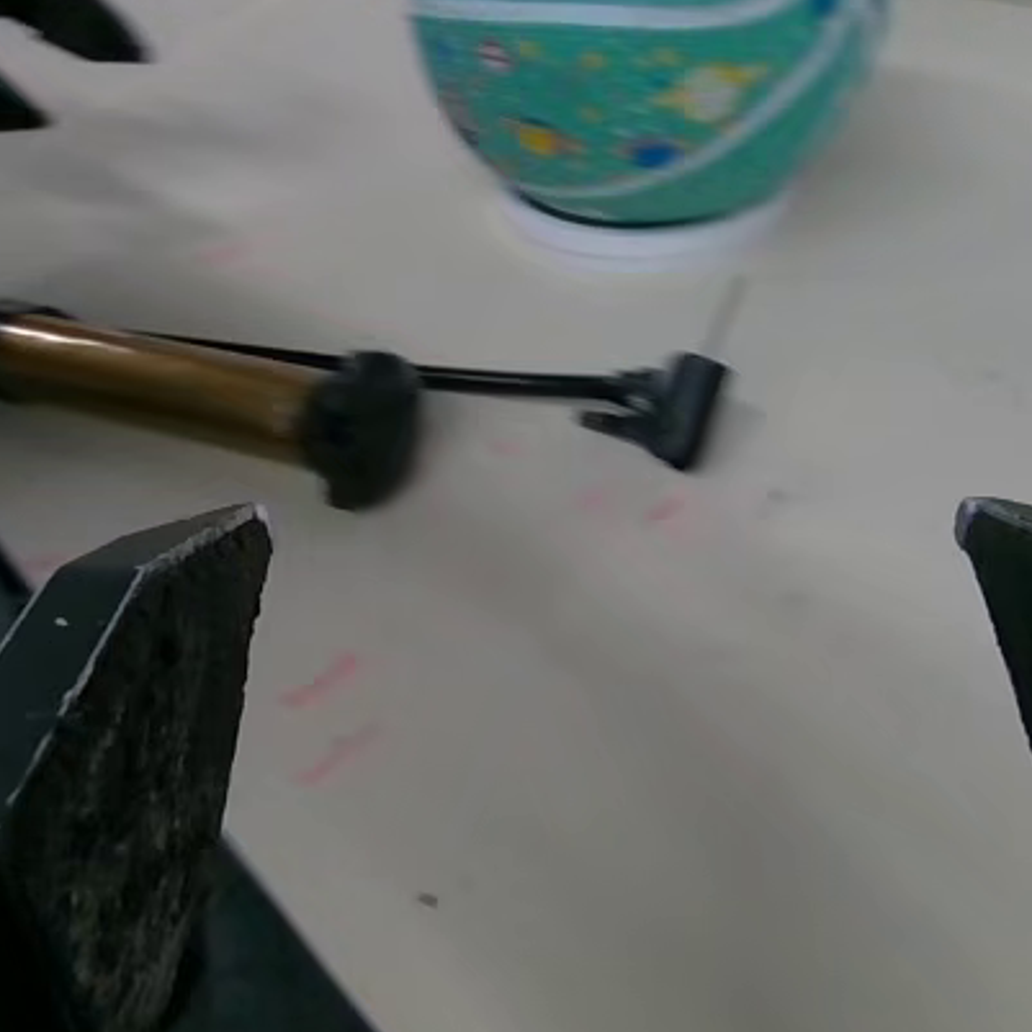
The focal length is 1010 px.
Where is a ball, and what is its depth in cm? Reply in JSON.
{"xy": [652, 29], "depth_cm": 28.6}
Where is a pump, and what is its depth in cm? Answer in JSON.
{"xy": [184, 382], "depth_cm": 29.6}
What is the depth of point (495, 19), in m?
0.306
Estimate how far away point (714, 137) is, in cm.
30.9
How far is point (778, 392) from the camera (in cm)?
30.5
